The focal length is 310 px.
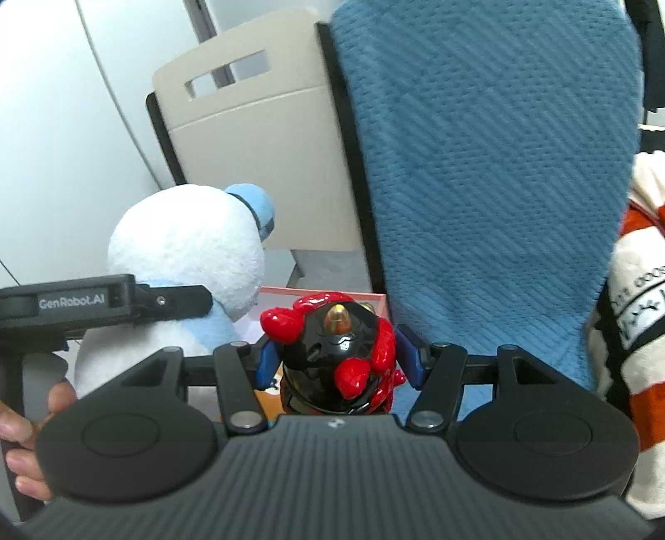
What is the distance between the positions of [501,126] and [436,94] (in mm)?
74

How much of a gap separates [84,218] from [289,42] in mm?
417

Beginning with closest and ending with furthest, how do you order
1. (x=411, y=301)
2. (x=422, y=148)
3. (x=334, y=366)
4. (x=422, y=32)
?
(x=334, y=366)
(x=422, y=32)
(x=422, y=148)
(x=411, y=301)

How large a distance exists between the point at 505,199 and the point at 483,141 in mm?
74

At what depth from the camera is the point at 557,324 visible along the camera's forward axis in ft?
1.27

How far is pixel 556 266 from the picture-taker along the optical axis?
0.34m

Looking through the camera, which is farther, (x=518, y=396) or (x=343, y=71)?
(x=343, y=71)

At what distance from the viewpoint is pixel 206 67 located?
0.979 ft

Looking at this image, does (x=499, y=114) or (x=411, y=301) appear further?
(x=411, y=301)

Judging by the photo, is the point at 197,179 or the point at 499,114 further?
the point at 197,179

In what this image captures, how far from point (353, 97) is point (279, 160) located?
0.400 ft

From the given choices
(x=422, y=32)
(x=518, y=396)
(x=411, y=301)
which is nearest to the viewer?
(x=518, y=396)

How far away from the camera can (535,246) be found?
13.04 inches

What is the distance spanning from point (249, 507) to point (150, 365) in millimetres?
58

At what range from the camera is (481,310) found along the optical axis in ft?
1.40

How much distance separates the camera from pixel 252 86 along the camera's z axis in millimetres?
302

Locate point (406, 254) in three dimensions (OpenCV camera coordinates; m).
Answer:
(0.090, -0.013, 0.395)

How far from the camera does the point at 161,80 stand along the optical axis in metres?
0.33

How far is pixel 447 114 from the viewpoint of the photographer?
0.886ft

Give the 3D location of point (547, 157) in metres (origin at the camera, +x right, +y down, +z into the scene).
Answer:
(0.222, -0.113, 0.258)

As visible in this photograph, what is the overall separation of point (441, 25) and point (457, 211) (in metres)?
0.21

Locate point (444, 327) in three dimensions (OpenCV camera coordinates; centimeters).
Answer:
(16.8, 9.9, 45.6)

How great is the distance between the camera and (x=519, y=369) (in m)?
0.08
